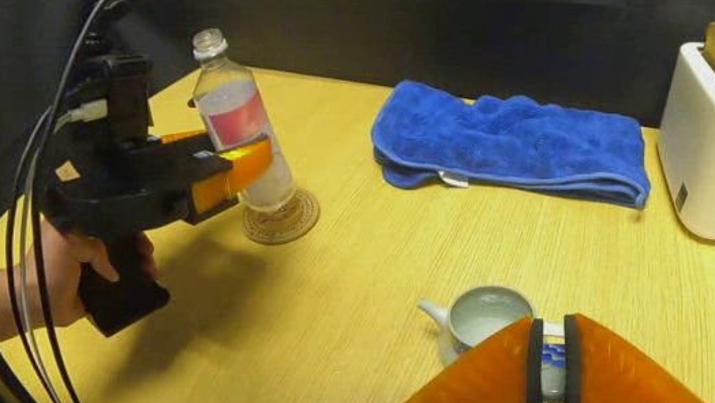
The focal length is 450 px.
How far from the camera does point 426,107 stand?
1.846 ft

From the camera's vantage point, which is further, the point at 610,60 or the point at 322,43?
the point at 322,43

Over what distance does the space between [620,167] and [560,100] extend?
18.6cm

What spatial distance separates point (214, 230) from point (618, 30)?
567 millimetres

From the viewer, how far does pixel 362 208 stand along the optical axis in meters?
0.48

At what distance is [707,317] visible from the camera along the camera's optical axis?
0.27m

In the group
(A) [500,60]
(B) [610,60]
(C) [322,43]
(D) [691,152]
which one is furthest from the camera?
(C) [322,43]

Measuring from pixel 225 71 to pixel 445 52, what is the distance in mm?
349

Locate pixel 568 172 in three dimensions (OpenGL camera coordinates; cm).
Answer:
(22.4, 3.2, -42.7)

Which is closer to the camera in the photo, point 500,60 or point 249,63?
point 500,60

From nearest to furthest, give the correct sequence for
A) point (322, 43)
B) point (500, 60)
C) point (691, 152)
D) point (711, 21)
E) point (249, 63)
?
point (691, 152) → point (711, 21) → point (500, 60) → point (322, 43) → point (249, 63)

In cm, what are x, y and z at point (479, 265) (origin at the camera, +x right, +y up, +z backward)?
(10.8, -6.8, -38.9)

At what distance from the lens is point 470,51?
564 millimetres

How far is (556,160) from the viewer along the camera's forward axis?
1.438 feet

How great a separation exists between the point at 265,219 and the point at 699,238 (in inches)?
18.21

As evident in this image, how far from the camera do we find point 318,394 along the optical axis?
317 mm

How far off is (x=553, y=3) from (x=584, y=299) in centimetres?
40.5

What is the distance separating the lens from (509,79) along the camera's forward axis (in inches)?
22.19

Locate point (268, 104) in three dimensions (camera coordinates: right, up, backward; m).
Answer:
(-0.161, 0.174, -0.727)

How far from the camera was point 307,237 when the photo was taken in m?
0.46

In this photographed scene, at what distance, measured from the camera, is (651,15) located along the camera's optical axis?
39.5 cm

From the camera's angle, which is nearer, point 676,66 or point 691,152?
point 691,152

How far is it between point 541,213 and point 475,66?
0.921ft
